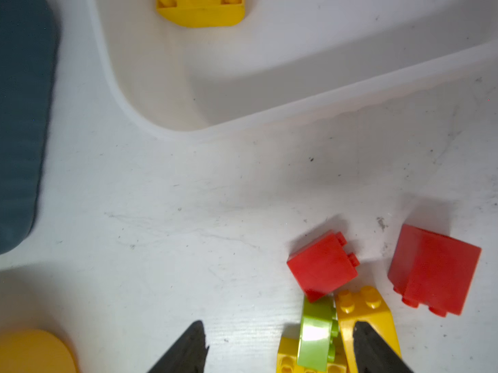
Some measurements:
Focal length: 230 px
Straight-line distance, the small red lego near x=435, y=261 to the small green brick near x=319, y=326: 8 centimetres.
